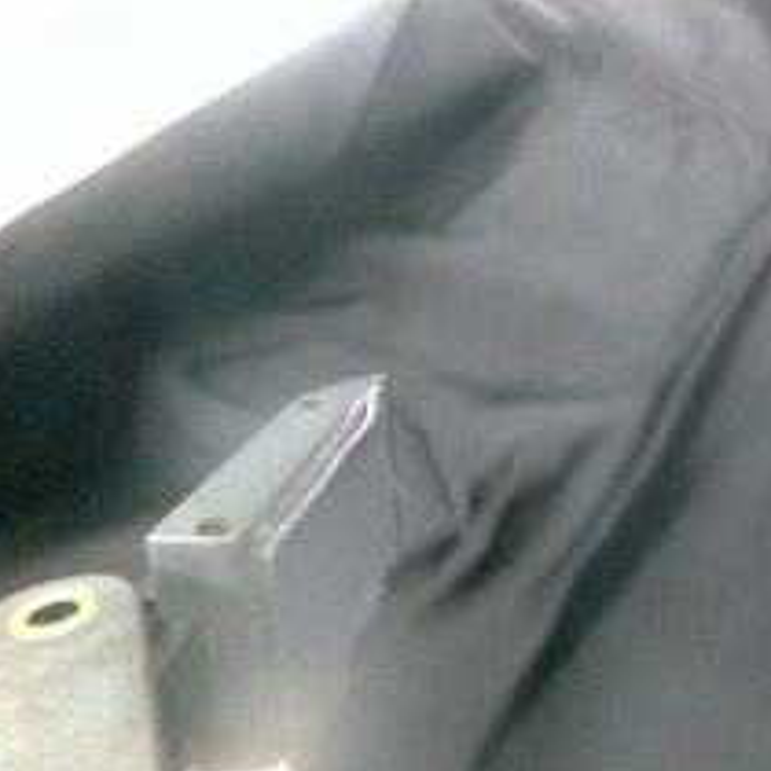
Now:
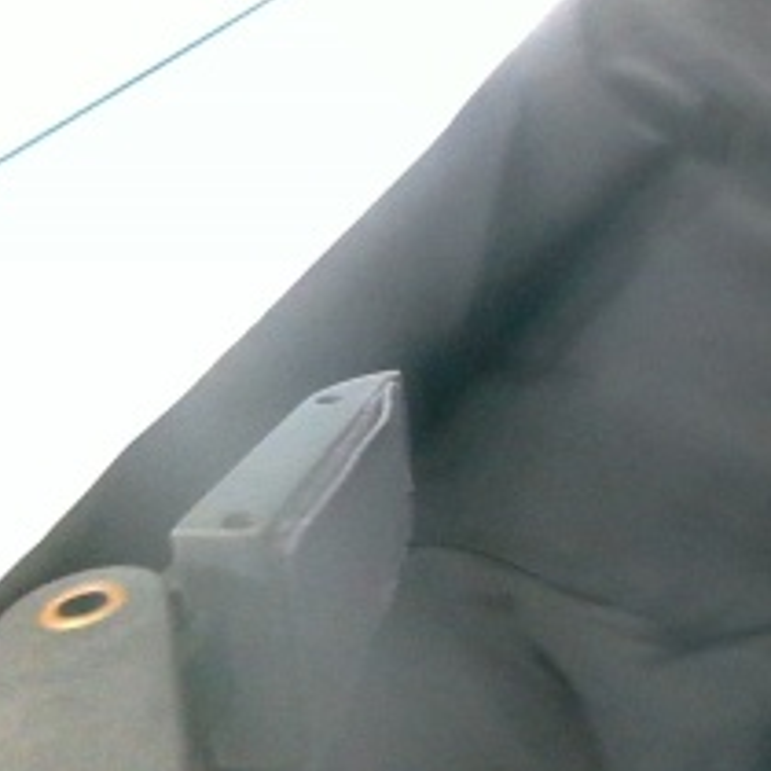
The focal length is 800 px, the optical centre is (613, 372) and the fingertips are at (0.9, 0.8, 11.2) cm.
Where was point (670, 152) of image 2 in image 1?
[542, 66]
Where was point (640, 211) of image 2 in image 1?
[516, 112]
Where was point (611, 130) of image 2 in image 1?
[488, 47]
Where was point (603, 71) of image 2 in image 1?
out of view
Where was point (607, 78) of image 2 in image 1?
[491, 5]
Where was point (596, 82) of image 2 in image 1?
[480, 8]
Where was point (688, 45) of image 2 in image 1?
out of view
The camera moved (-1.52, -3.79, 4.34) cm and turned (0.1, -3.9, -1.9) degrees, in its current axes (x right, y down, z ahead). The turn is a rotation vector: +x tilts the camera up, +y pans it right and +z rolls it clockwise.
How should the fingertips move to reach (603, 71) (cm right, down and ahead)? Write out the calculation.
In image 1: out of view, so can't triangulate
Depth by eye: about 23.2 cm
Right of the camera = (x - centre x) * depth / focal length = (603 - 613) * 23.2 / 800 = -0.3 cm
Down from the camera = (y - centre y) * depth / focal length = (71 - 372) * 23.2 / 800 = -8.7 cm
Offset = (right, down, depth) - fingertips = (-0.3, -8.7, 23.2) - (0.9, 0.8, 11.2) = (-1.2, -9.5, 12.0) cm
Between the fingers? no
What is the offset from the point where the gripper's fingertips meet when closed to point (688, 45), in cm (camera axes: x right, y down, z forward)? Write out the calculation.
In image 1: out of view, so can't triangulate
Depth by eye: about 24.0 cm
Right of the camera = (x - centre x) * depth / focal length = (688 - 613) * 24.0 / 800 = 2.2 cm
Down from the camera = (y - centre y) * depth / focal length = (45 - 372) * 24.0 / 800 = -9.8 cm
Offset = (right, down, depth) - fingertips = (2.2, -9.8, 24.0) - (0.9, 0.8, 11.2) = (1.3, -10.6, 12.8) cm
Between the fingers? no
